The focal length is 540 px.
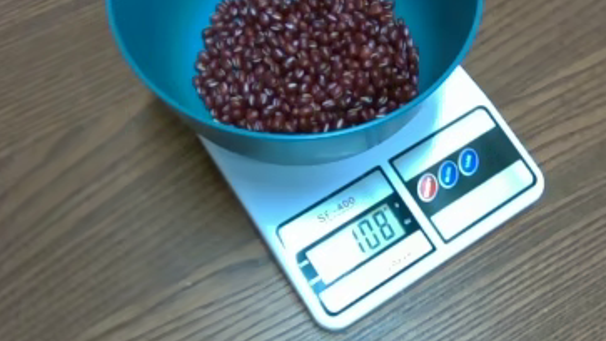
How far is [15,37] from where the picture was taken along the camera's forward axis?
1.220 feet

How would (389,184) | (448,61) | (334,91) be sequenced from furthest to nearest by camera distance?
(389,184) → (334,91) → (448,61)

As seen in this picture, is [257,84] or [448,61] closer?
[448,61]

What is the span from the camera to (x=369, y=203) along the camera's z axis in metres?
0.291

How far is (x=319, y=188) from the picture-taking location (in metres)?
0.294

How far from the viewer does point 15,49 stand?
36.8 centimetres

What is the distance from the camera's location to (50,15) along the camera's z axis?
378mm

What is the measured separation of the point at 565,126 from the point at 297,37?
17.4 centimetres

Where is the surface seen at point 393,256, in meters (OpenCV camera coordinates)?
(0.048, 0.046, 0.282)

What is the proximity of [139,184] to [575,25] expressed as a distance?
0.300 meters

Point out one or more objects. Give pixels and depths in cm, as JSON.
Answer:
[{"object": "blue bowl", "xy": [154, 2], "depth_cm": 27.7}, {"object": "white scale", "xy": [474, 169], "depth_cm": 29.9}]

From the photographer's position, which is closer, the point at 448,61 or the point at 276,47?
the point at 448,61

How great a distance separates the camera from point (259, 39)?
296 millimetres

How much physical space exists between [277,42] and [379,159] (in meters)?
0.082

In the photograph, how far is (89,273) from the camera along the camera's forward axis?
301 mm

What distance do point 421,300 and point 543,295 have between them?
0.223ft

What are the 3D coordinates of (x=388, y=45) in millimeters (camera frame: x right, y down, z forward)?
(45, -65, 289)

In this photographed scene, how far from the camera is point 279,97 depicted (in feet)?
0.910
